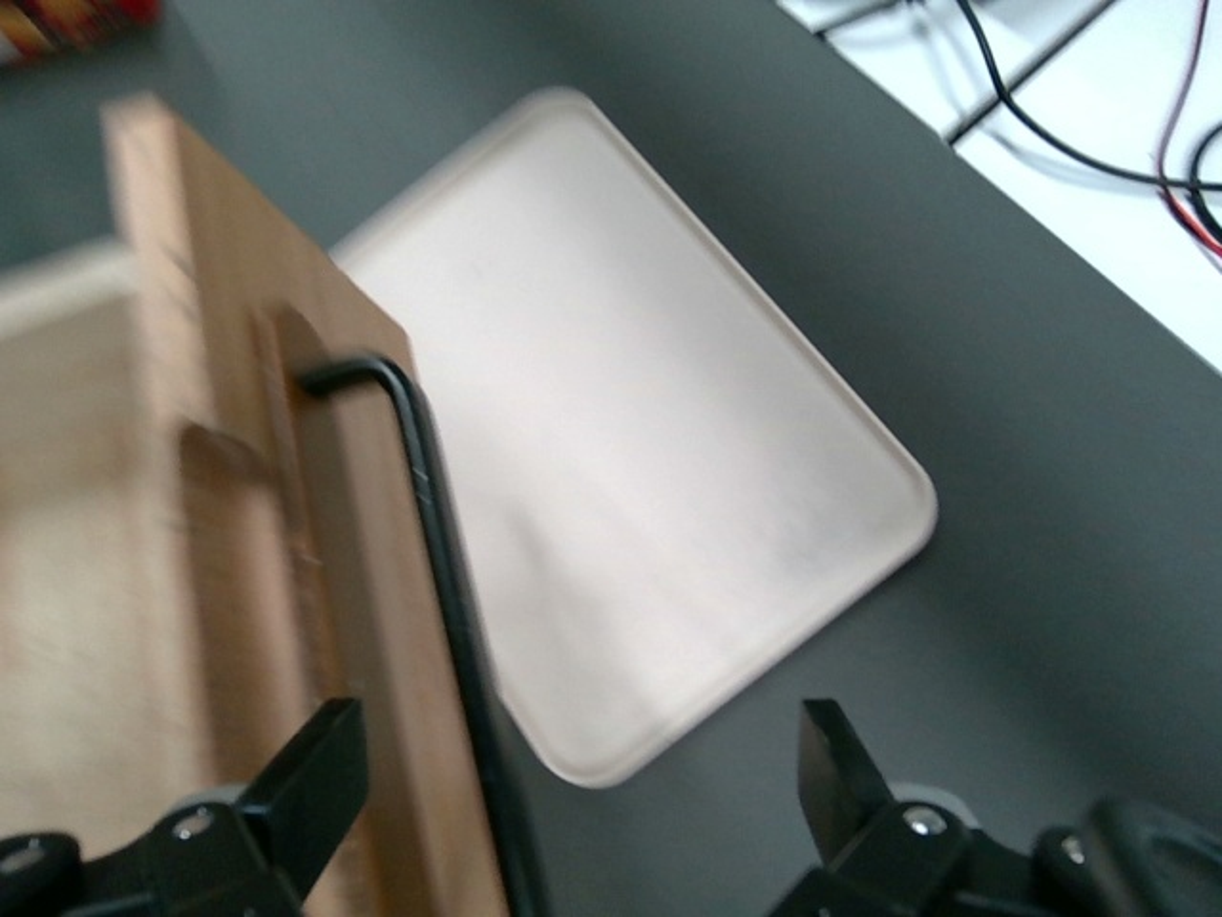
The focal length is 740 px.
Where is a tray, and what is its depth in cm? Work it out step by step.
Position in the image: (669, 440)
Opposite edges: (405, 194), (772, 666)
Size in pixels = sqrt((772 - 405)^2 + (666 - 194)^2) = 598 px
Real size: about 39.2 cm
Depth = focal length * real size / size in pixels = 740 * 39.2 / 598 = 48.5 cm
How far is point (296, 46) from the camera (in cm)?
55.2
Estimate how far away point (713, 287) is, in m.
0.46
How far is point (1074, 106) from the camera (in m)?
0.45
